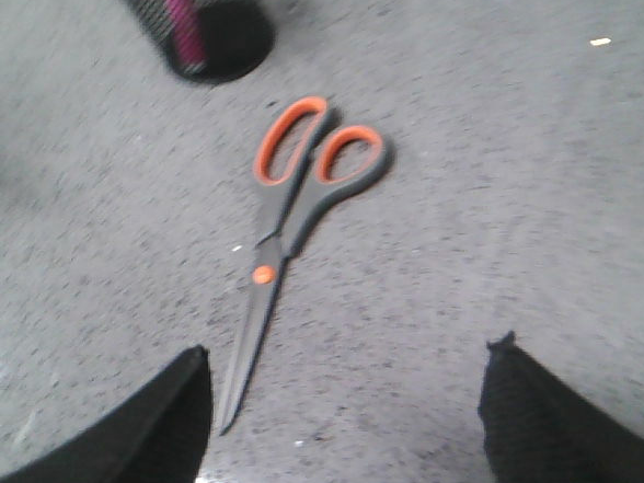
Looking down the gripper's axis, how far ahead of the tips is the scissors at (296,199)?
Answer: Around 18.9 cm to go.
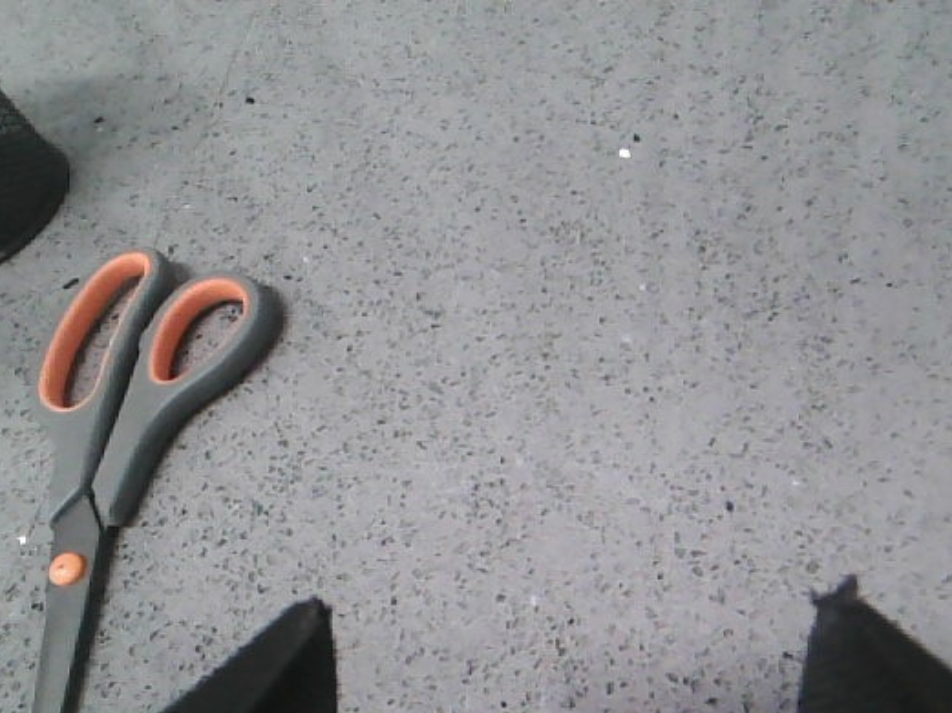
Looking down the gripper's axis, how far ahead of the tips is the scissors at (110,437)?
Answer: Around 17.0 cm to go.
